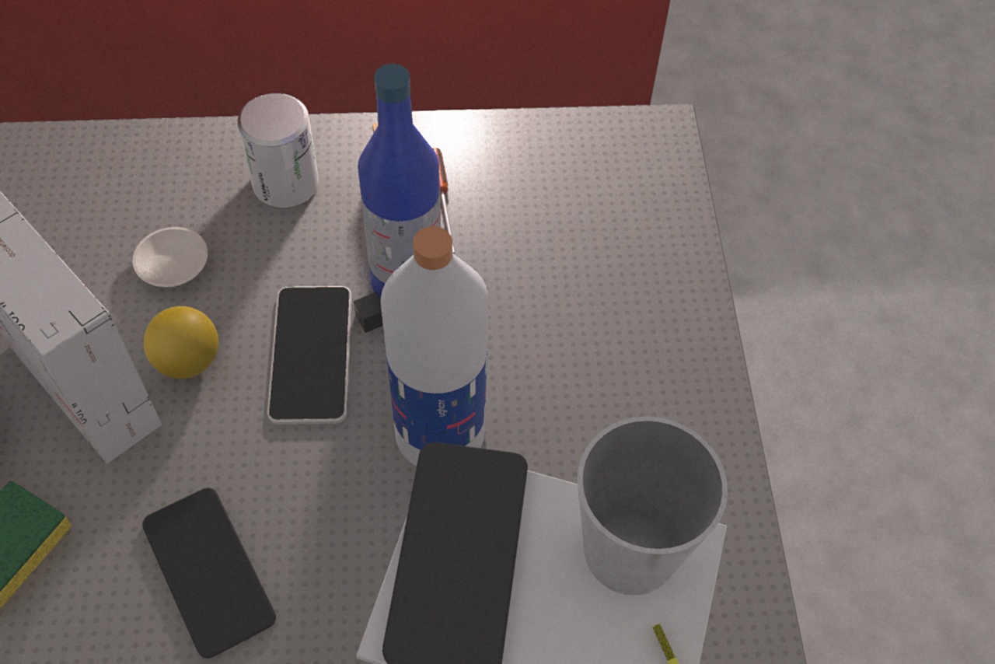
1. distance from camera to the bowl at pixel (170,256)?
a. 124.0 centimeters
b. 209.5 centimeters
a
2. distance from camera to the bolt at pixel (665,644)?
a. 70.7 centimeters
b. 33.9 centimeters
a
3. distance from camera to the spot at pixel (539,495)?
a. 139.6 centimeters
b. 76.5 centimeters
b
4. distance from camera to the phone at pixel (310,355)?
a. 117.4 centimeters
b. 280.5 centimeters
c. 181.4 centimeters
a
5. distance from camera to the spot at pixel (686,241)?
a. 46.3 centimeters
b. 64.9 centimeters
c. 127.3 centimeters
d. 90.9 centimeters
c
